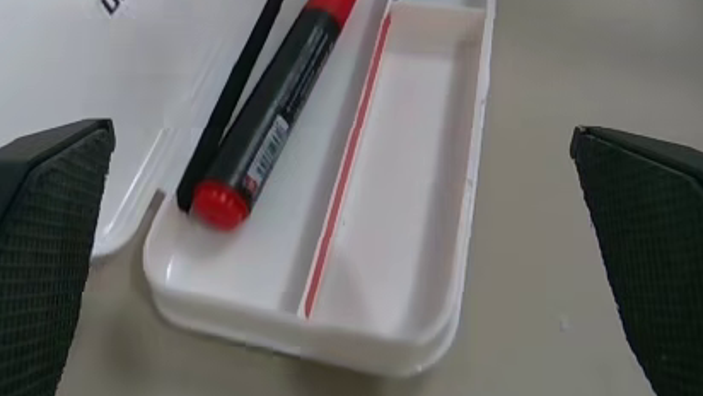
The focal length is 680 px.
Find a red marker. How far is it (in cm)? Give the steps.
Position in the image: (275, 99)
Endpoints: (257, 85), (299, 111)
Apparent size = √((299 - 257)² + (111 - 85)²) = 49 px
Physical size ≈ 1.7 cm
Depth = focal length × physical size / apparent size = 680 × 1.7 / 49 = 23.6 cm
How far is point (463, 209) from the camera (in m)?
0.19
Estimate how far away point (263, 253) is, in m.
0.20
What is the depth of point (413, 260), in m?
0.19
